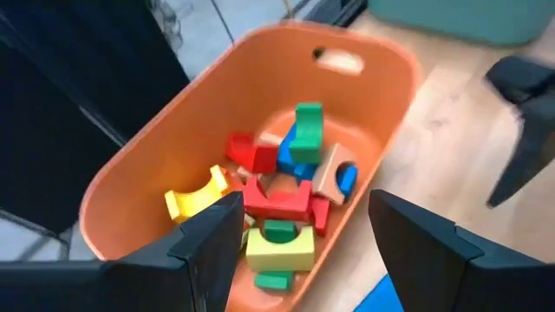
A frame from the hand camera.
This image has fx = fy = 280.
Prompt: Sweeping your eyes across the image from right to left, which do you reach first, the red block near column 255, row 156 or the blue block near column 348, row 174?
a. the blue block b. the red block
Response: a.

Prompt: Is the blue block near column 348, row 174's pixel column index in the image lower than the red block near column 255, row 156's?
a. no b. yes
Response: a.

